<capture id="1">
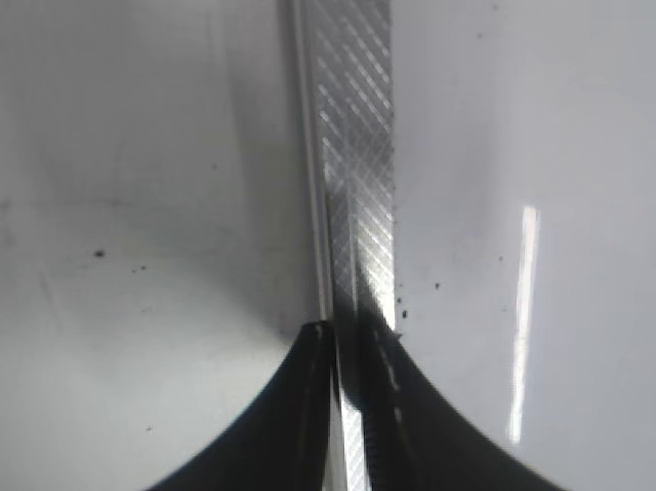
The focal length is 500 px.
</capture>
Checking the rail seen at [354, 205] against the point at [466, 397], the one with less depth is the rail seen at [354, 205].
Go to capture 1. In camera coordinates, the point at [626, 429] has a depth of 15 centimeters.
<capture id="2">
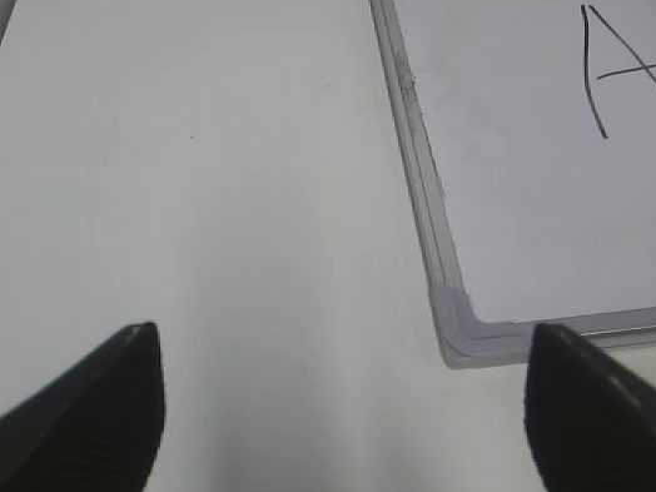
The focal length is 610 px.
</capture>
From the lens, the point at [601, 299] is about 32 centimeters away.
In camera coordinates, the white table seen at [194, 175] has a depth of 40 centimeters.
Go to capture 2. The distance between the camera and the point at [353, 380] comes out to 31 centimeters.
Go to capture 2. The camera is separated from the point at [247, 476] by 29 centimeters.
